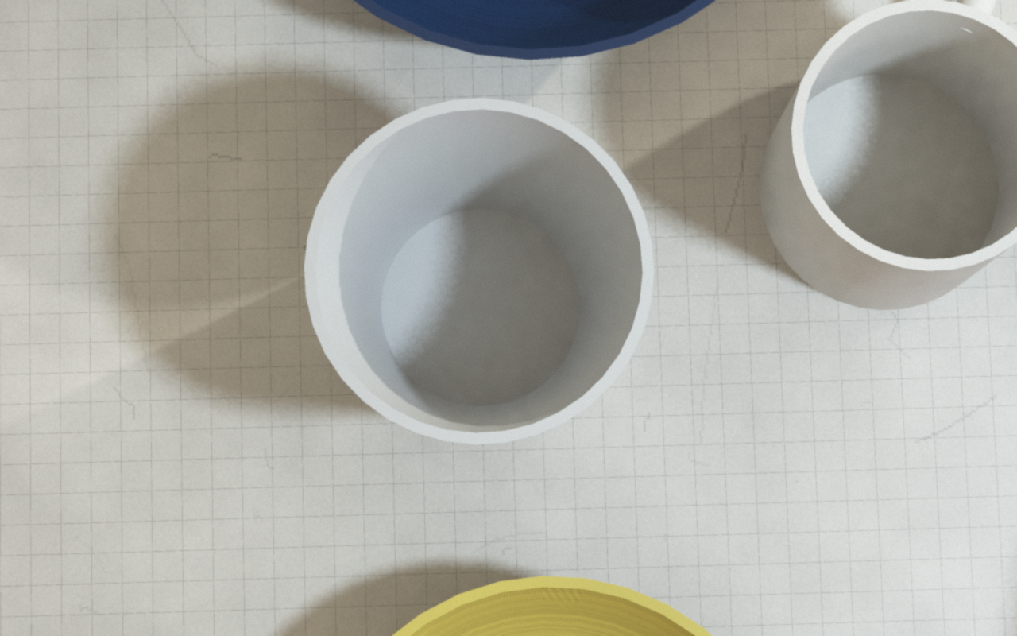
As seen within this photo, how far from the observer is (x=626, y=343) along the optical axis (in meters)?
0.64

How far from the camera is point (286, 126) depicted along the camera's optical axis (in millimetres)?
721

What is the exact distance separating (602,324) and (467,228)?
60 mm

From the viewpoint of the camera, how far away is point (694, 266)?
2.351 feet

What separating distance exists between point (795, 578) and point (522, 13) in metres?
0.18

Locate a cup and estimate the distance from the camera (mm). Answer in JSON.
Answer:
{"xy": [479, 271], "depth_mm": 712}

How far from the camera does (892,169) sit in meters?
0.72

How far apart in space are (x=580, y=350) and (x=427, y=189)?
2.47 inches

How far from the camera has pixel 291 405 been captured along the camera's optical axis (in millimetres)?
711

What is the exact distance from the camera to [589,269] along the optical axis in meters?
0.69

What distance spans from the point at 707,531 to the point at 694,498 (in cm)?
1.0

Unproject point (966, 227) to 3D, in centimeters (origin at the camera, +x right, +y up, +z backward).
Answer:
(13.4, 2.6, -71.4)

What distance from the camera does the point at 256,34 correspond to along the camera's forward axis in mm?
725

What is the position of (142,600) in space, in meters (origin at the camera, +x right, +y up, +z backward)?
(-0.105, -0.081, -0.703)

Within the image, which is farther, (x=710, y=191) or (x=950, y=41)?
(x=710, y=191)

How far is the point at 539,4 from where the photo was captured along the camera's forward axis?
71.2cm
